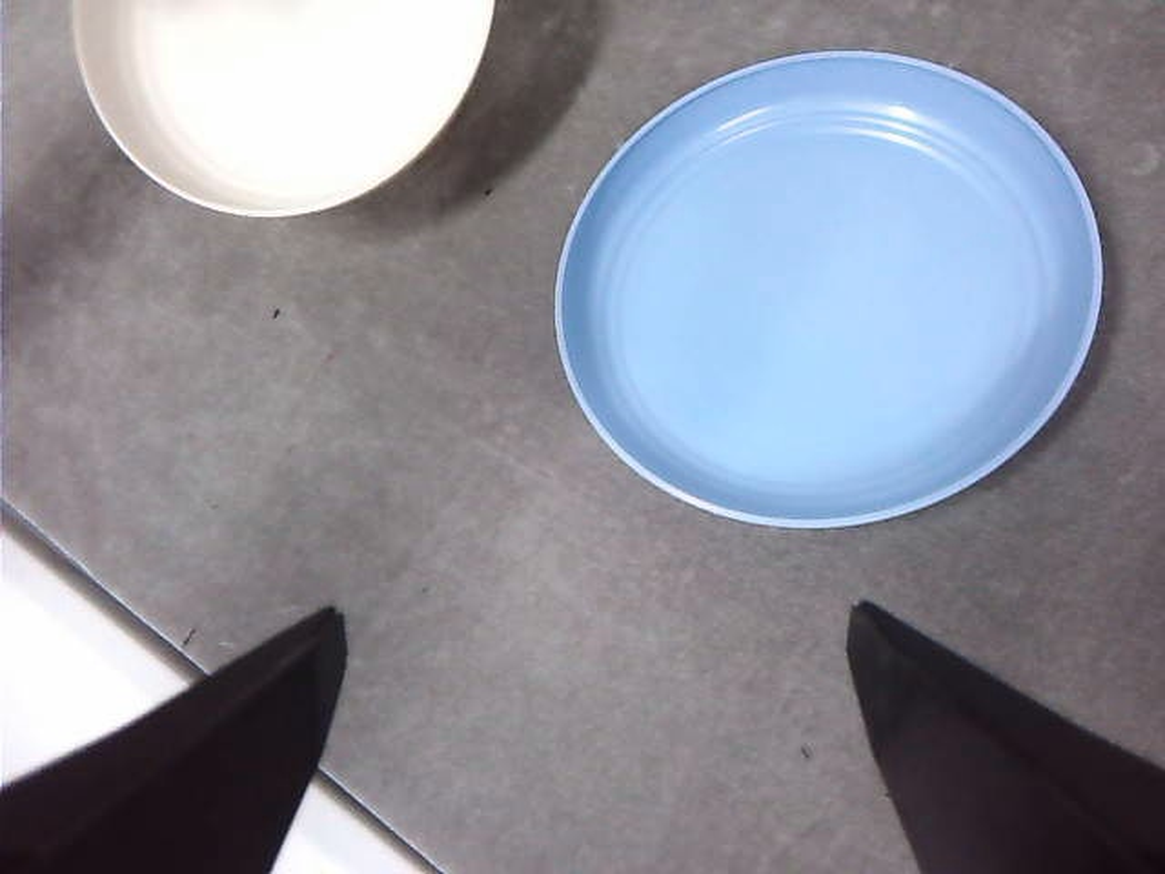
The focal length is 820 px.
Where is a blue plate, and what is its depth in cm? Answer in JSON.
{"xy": [829, 281], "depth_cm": 33.1}
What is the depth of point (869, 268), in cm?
32.8
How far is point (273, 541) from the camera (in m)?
0.370
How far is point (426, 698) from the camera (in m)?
0.328
